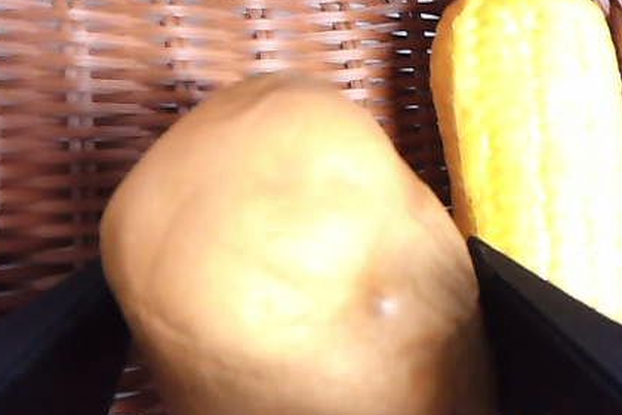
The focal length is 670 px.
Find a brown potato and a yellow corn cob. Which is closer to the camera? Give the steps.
Brown potato: at (298, 288), depth ~ 8.9 cm
Yellow corn cob: at (542, 141), depth ~ 17.0 cm
Compare the depths: 8.9 < 17.0
Closer: brown potato
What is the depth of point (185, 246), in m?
0.09
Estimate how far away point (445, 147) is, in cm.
18.3
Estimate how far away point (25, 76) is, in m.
0.16
